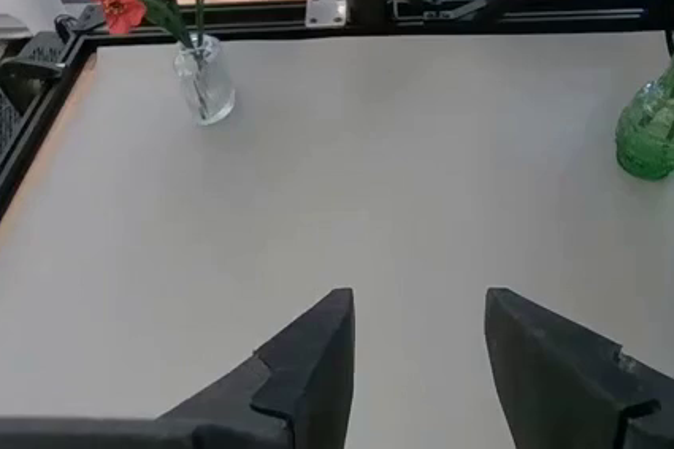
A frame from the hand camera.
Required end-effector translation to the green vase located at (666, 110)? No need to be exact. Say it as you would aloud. right: twenty-four centimetres, up: zero centimetres and forward: thirty-five centimetres
